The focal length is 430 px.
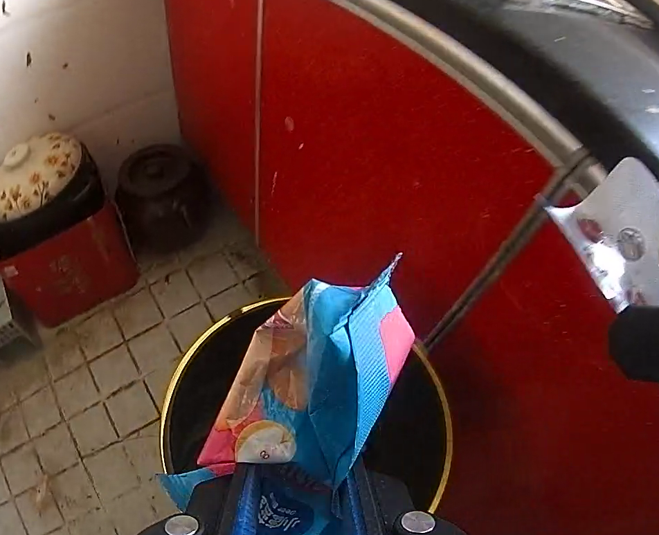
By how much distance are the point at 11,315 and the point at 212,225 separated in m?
0.535

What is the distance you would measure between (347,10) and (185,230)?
693mm

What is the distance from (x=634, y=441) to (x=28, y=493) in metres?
0.990

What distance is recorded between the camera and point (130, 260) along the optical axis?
871 millimetres

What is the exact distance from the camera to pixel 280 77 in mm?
485

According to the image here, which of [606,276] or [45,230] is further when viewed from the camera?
[45,230]

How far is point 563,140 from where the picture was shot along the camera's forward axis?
0.223 metres

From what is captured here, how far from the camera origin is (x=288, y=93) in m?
0.490

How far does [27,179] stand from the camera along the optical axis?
62.1 centimetres

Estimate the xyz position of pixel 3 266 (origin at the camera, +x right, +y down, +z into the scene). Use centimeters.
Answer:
(-60.3, -3.0, 62.4)

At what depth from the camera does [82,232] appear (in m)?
0.694

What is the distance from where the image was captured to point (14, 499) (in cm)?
60.0

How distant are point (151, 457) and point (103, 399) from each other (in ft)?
0.544

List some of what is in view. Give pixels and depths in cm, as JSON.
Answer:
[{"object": "wrapper", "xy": [313, 389], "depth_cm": 9.4}]

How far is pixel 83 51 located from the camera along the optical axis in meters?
0.669

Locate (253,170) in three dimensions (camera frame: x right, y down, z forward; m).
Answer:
(-0.124, -0.166, 0.698)

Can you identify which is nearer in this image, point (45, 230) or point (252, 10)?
point (252, 10)

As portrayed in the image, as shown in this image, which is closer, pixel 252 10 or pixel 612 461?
pixel 612 461
